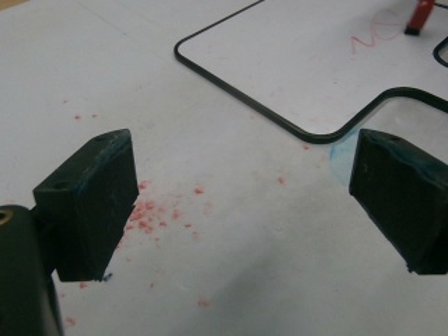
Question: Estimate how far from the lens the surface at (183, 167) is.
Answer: 17.8 cm, roughly.

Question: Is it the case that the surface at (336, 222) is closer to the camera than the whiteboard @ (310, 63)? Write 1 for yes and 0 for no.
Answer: 1

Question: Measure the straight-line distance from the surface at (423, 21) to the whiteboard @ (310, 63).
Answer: About 9.6 cm apart.

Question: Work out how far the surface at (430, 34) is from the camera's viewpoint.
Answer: Looks like 23.8 cm.

